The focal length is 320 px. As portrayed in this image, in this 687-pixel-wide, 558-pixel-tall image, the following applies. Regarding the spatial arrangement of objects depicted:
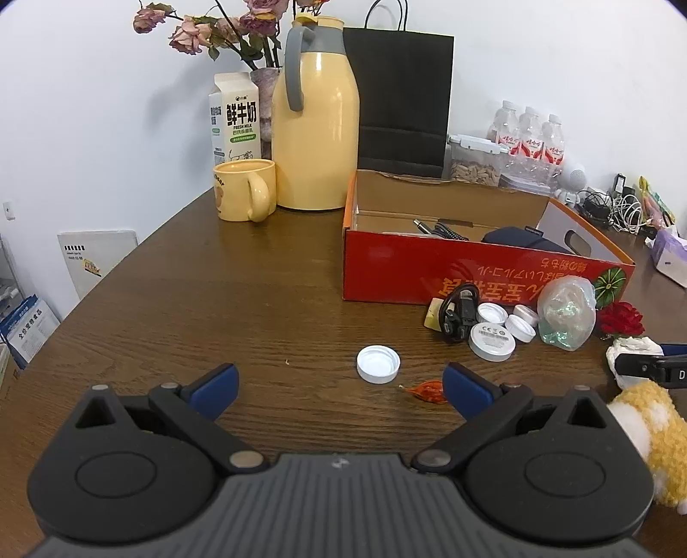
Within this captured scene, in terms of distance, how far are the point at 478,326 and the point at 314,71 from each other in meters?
0.394

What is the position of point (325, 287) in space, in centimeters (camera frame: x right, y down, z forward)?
(-1.6, 0.1, 31.5)

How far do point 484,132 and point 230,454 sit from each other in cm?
77.1

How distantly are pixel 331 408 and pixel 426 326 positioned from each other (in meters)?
0.114

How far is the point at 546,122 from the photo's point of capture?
57.3 centimetres

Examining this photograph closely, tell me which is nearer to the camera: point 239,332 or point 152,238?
point 239,332

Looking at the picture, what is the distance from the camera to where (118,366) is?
20.8 cm

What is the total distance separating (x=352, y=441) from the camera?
17.6 cm

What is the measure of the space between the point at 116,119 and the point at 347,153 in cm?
69.7

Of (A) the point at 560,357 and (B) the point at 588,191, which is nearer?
(A) the point at 560,357

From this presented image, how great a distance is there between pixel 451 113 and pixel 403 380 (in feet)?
2.071

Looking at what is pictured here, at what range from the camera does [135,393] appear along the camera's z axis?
7.46 inches

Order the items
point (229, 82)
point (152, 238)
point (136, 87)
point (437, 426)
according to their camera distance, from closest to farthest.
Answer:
1. point (437, 426)
2. point (152, 238)
3. point (229, 82)
4. point (136, 87)

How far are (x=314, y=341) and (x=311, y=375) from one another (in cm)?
3.5

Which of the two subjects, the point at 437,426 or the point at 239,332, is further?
the point at 239,332

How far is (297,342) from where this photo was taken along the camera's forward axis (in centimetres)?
24.8

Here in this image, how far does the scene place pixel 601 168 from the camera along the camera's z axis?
613 mm

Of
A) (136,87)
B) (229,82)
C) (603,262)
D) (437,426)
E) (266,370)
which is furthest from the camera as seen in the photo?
(136,87)

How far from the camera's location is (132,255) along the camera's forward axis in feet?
1.201

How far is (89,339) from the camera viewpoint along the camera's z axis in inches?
9.04

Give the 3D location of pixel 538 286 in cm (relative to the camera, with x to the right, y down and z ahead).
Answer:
(18.9, 0.0, 26.7)

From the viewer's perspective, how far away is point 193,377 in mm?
210

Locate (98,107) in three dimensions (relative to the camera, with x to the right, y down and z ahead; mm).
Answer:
(-689, -507, 606)
